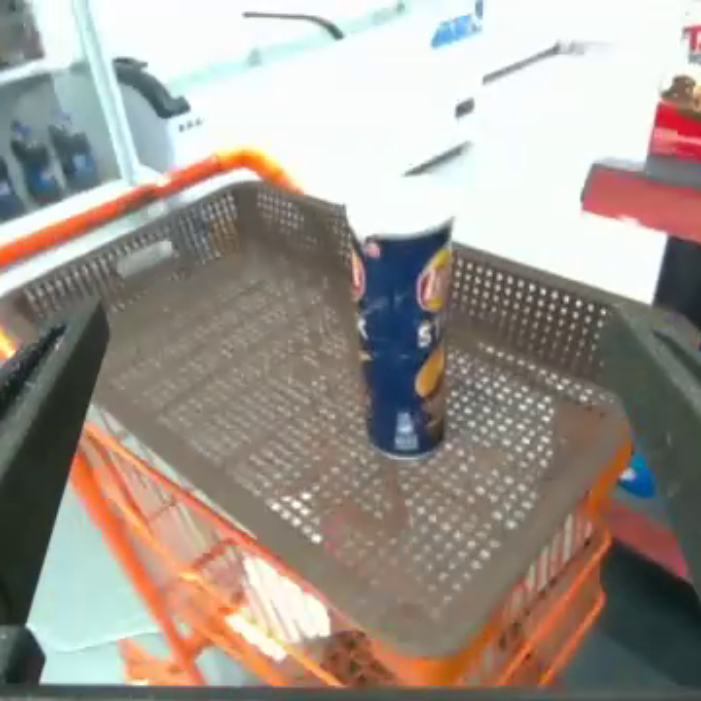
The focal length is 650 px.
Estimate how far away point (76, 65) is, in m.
1.649
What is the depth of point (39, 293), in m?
0.648
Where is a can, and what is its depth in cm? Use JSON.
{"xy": [402, 217], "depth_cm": 39.1}
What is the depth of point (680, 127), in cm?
59.1
